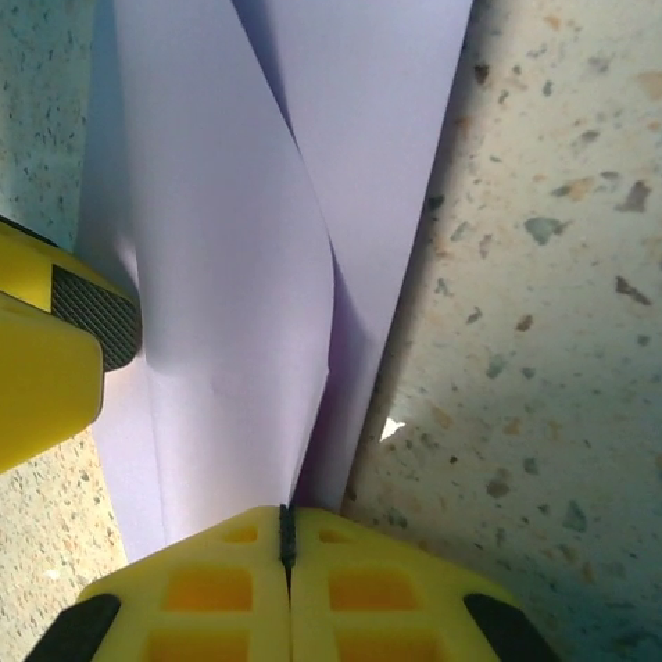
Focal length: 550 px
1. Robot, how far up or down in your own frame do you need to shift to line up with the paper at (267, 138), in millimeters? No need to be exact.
61 up
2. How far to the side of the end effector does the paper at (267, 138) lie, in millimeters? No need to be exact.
4 left
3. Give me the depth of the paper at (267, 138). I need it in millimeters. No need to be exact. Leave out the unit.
91
